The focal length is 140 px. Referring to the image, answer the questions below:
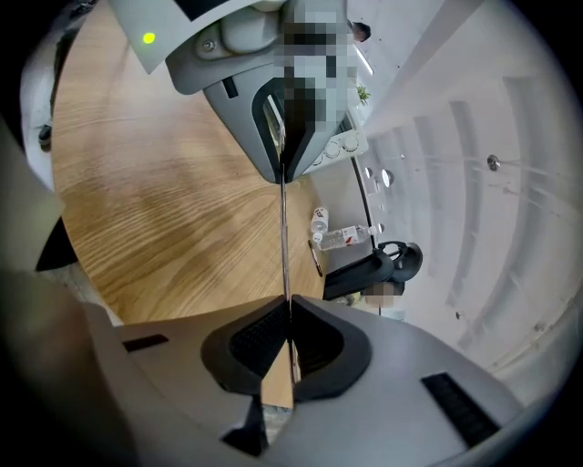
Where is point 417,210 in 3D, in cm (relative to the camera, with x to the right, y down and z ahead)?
(427.9, -70.3, 371.8)

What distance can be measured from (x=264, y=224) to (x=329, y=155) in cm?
32.6

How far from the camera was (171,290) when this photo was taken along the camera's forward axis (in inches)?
3.68

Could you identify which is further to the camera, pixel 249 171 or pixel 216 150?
pixel 249 171

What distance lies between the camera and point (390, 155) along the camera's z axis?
13.216 ft

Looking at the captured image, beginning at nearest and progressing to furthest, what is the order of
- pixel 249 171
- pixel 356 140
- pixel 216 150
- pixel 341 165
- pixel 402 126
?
pixel 216 150 → pixel 249 171 → pixel 356 140 → pixel 341 165 → pixel 402 126

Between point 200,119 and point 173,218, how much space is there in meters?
0.166

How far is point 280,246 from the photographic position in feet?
0.918

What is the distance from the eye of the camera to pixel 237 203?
19.8 cm

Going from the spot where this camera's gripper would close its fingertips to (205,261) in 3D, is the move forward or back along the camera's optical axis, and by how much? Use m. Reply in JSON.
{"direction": "forward", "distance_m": 0.027}

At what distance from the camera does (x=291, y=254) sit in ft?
1.033

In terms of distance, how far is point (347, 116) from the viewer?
0.343 meters

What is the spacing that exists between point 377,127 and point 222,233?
516.0 centimetres

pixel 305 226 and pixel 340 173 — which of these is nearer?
pixel 305 226

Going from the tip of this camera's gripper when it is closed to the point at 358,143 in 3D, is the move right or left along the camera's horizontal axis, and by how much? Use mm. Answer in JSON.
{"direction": "right", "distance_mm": 213}

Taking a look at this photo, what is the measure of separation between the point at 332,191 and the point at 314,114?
0.675 metres

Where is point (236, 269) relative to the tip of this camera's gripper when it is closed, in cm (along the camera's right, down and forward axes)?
(-6.6, -0.3, 6.2)

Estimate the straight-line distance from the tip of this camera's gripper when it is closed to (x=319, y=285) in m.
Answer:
0.370

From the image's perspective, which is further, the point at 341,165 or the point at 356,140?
the point at 341,165

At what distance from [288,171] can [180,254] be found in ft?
0.425

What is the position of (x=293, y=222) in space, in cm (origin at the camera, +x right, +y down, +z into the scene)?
(0.4, -2.4, 37.3)

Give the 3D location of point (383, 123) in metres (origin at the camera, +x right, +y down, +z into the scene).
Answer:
(2.575, -3.020, 2.856)

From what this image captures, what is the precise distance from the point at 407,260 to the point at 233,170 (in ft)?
2.174

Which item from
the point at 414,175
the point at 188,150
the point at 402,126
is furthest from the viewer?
the point at 414,175

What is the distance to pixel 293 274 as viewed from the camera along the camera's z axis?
303 millimetres

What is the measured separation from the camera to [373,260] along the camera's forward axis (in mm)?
523

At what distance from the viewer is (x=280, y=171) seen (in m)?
0.119
